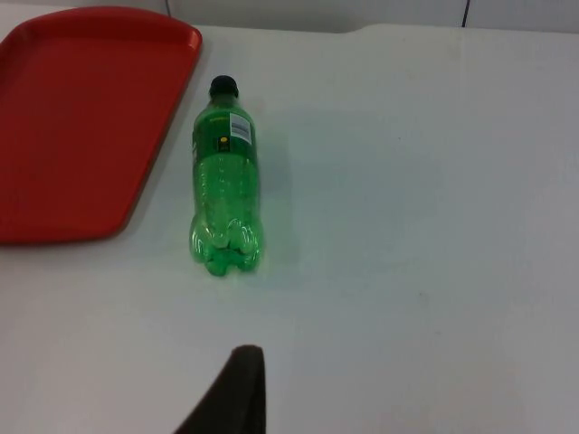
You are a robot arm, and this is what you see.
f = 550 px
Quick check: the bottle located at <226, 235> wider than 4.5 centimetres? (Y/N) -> Y
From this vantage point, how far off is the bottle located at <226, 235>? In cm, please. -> 46.4 centimetres
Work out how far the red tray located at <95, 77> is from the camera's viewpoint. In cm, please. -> 67.2 centimetres
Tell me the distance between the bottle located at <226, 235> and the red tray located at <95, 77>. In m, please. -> 0.335 metres
